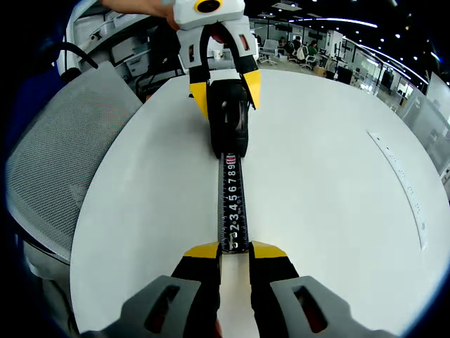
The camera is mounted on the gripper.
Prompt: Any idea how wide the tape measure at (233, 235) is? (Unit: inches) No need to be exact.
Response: 1 in

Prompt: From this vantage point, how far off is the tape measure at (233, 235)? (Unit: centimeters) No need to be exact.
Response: 11 cm

